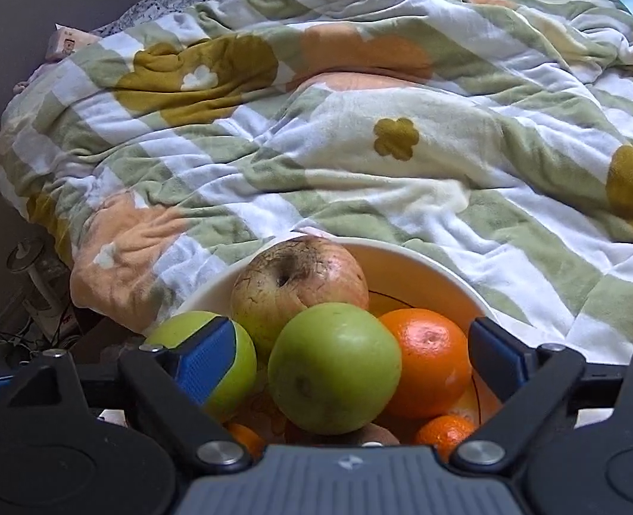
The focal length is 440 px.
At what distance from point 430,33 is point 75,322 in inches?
39.41

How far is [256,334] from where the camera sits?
201mm

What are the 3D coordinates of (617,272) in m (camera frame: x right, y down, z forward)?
(0.328, 0.023, 0.406)

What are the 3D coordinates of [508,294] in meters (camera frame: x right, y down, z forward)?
(0.191, 0.040, 0.417)

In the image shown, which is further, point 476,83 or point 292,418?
point 476,83

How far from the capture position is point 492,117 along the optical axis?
1.775 ft

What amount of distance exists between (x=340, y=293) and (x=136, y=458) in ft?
0.495

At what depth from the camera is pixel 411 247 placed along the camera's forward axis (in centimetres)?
50.3

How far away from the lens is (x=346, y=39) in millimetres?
680

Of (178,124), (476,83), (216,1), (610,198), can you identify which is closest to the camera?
(610,198)

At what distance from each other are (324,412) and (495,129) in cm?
49.8

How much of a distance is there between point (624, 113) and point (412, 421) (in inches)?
27.18

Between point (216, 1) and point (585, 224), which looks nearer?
point (585, 224)

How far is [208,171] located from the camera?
2.151 ft

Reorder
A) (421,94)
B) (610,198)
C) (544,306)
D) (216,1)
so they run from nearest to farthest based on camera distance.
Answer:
1. (544,306)
2. (610,198)
3. (421,94)
4. (216,1)

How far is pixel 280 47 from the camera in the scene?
2.400 feet

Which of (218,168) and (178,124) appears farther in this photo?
(178,124)

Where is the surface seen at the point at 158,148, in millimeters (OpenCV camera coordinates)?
(-270, -179, 701)

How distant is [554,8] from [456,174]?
57.1 centimetres

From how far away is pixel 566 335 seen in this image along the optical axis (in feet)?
1.233

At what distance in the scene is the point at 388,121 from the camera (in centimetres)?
58.2

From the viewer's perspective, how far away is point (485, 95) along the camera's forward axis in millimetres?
636

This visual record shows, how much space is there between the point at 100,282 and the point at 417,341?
0.529 meters
